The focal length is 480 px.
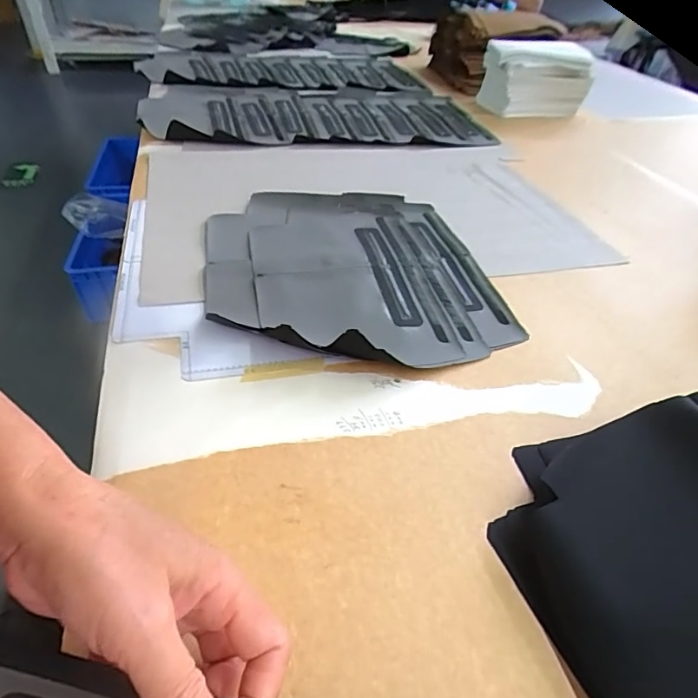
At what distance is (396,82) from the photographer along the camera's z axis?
1081mm

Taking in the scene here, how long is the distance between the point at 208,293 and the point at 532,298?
12.89 inches

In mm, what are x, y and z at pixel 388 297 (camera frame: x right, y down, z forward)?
(39, -51, 475)

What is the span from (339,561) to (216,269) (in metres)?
0.316

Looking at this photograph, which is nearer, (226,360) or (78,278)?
(226,360)

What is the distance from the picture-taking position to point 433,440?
35.6 cm

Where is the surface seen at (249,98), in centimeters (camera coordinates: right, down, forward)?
(-19.1, -48.0, 92.4)

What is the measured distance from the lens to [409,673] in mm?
243

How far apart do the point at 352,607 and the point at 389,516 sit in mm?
60

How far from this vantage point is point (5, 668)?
0.199 meters

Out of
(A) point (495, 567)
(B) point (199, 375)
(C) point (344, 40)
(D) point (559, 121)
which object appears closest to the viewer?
(A) point (495, 567)

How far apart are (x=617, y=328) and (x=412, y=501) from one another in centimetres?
28.8

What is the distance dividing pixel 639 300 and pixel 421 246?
0.233 meters

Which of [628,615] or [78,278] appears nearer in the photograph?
[628,615]

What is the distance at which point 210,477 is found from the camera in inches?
12.58

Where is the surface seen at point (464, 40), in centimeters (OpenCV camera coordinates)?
(25.3, -67.4, 105.2)

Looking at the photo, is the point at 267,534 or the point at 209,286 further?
the point at 209,286

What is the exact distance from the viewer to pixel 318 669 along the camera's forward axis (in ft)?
0.793

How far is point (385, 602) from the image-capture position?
0.270 metres

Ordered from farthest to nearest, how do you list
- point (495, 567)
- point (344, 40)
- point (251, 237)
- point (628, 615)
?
point (344, 40) → point (251, 237) → point (495, 567) → point (628, 615)

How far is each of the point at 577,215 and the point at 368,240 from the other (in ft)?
0.994

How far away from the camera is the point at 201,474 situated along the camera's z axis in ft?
1.051

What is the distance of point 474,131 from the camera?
0.860 m
